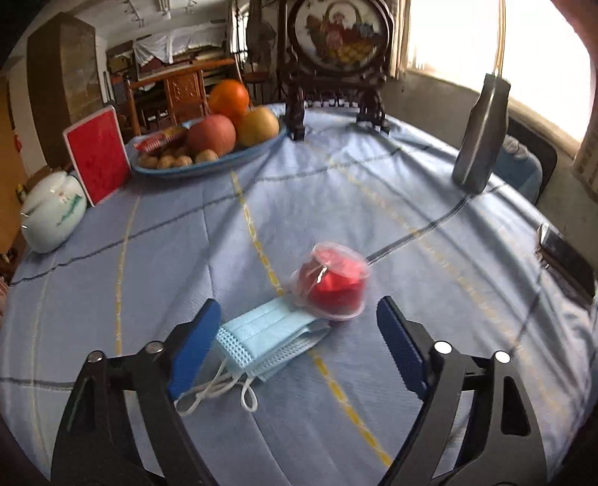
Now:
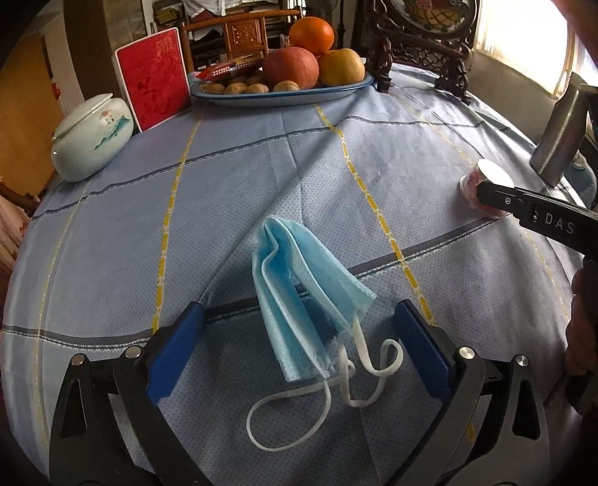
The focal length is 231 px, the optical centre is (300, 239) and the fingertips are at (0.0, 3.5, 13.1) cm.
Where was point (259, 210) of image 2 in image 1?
[182, 279]
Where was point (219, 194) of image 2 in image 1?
[154, 267]
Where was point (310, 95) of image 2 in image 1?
[225, 163]
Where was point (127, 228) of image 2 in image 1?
[90, 297]
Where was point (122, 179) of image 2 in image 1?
[81, 253]
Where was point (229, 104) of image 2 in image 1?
[161, 177]
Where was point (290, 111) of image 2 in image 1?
[210, 179]
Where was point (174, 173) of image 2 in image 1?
[120, 249]
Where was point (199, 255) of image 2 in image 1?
[142, 317]
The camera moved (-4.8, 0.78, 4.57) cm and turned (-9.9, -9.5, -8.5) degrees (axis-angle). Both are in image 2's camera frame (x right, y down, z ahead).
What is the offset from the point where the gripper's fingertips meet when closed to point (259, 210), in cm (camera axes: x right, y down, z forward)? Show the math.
Match in image 1: (182, 279)
Lens distortion: too large to triangulate
Depth ≈ 15.5 cm
Right of the camera = (x - centre x) · depth / focal length = (259 - 300) · 15.5 / 231 = -2.8 cm
Down from the camera = (y - centre y) · depth / focal length = (210 - 239) · 15.5 / 231 = -1.9 cm
Offset = (right, down, depth) - fingertips = (-2.8, -1.9, 15.5) - (0.0, 3.5, 13.1) = (-2.8, -5.4, 2.4) cm
Would closing now pinch that exact spot? no
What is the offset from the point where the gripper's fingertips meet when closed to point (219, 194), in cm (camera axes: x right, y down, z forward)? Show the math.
Match in image 1: (154, 267)
Lens distortion: too large to triangulate
Depth ≈ 16.7 cm
Right of the camera ≈ -6.2 cm
Down from the camera ≈ -3.4 cm
Offset = (right, down, depth) - fingertips = (-6.2, -3.4, 16.7) - (0.0, 3.5, 13.1) = (-6.2, -6.9, 3.6) cm
Would closing now pinch that exact spot? no
